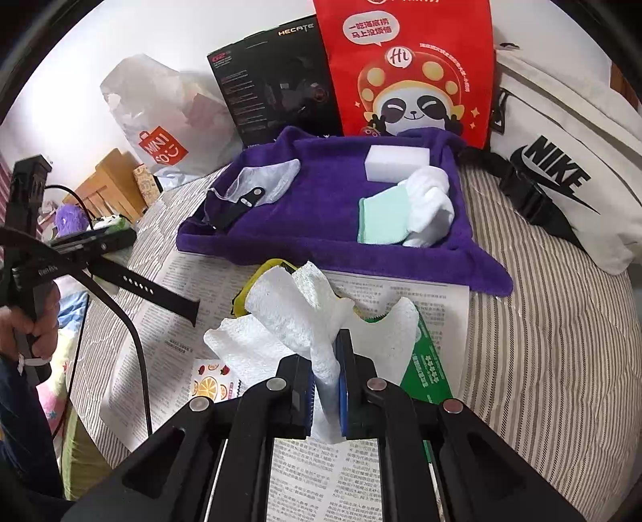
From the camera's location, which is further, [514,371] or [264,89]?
[264,89]

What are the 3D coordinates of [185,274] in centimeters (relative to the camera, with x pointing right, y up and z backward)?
(-18.2, -0.2, -28.2)

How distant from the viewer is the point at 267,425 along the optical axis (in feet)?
0.198

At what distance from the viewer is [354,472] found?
0.438ft

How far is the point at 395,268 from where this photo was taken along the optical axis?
20.8 cm

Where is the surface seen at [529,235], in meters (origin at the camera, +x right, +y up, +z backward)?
(0.238, 0.044, -0.214)

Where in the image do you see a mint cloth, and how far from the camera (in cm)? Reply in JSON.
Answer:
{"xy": [383, 221], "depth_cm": 23.2}

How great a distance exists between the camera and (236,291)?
25.0 cm

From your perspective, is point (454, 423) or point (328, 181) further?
point (328, 181)

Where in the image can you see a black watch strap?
[148,287]

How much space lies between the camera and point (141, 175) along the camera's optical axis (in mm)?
676

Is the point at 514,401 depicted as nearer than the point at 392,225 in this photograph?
Yes

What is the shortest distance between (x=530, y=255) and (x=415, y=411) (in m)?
0.245

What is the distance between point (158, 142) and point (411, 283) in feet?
1.551

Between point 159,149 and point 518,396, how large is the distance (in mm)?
610

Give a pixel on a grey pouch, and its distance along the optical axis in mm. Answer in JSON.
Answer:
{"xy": [264, 183], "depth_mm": 339}

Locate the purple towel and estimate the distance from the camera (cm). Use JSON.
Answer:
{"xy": [321, 209], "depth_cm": 28.8}

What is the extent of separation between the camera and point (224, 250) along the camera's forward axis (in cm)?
25.9

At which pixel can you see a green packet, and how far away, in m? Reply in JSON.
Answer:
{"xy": [427, 361], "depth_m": 0.169}

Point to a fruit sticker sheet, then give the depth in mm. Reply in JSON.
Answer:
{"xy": [210, 384], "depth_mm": 192}

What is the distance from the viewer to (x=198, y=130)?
0.355 m

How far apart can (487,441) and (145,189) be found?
1061 mm

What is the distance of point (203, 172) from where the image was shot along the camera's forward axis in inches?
17.10
